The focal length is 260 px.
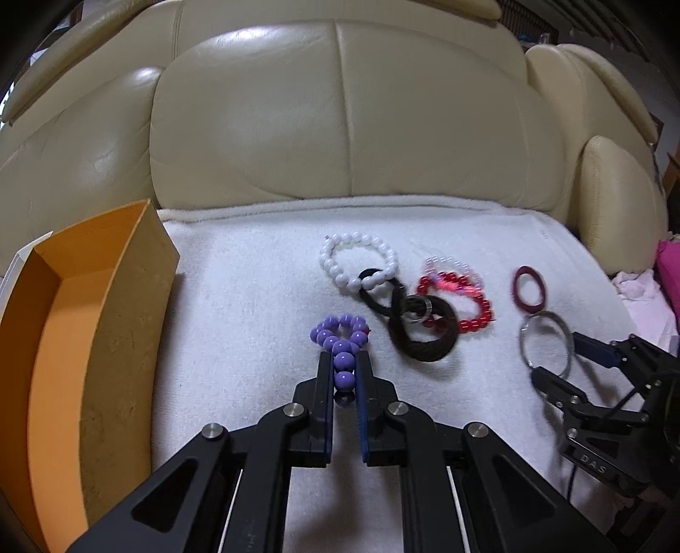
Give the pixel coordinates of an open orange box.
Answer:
(128, 319)

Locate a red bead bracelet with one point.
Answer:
(484, 317)

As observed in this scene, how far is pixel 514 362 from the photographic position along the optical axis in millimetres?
151

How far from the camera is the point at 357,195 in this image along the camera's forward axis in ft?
0.84

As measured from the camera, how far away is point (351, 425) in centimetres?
12.6

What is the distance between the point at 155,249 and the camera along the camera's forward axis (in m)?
0.14

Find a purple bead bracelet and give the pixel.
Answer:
(342, 340)

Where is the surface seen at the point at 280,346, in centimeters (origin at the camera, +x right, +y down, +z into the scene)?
(-3.5, 3.2, 14.9)

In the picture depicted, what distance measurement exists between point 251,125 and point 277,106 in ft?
0.10

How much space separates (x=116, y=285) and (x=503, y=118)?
448 millimetres

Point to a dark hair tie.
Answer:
(425, 353)

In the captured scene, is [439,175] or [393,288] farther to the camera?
[439,175]

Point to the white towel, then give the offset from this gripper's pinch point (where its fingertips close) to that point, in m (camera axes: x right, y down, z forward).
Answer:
[255, 323], offset (-0.053, -0.015, 0.028)

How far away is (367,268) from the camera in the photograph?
195 mm

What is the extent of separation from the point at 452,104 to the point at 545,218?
0.23 metres

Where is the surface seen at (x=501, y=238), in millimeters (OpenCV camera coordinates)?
(182, -60, 248)

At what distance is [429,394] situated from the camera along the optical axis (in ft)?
0.44

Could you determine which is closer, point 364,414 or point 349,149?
point 364,414

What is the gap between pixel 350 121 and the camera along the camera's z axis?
0.22 m

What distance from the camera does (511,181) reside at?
284 mm

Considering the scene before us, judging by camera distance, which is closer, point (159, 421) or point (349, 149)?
point (159, 421)

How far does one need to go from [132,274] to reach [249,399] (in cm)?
10.0

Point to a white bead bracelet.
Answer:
(340, 272)
